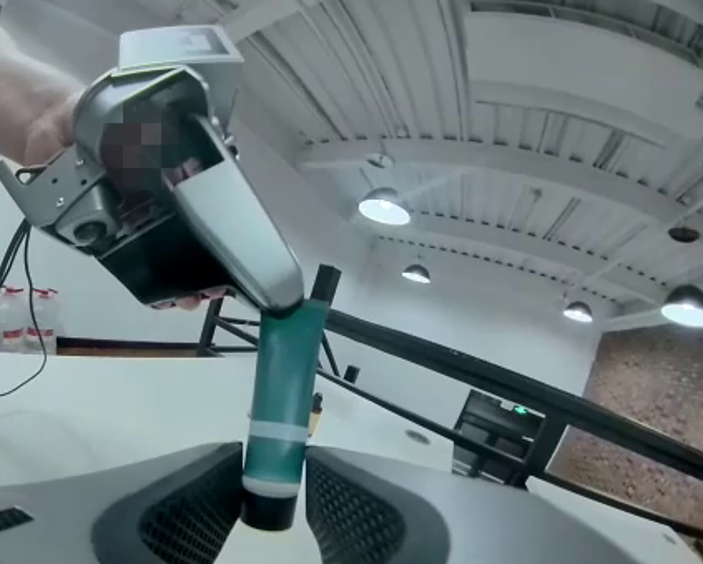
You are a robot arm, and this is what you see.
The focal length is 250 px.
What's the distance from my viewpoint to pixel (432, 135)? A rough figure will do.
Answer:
2.65 metres.
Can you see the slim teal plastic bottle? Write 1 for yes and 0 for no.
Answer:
1
